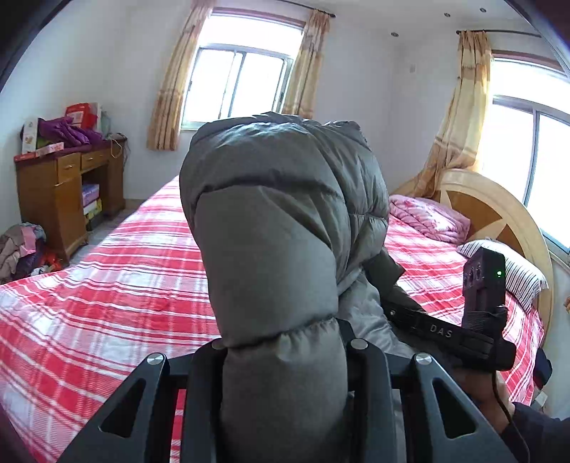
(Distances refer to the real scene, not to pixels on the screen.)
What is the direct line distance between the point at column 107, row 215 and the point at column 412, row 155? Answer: 312 cm
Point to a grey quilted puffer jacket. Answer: column 281, row 228
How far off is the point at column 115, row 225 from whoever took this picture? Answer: 151 cm
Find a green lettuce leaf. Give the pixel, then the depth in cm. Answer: can't see any green lettuce leaf
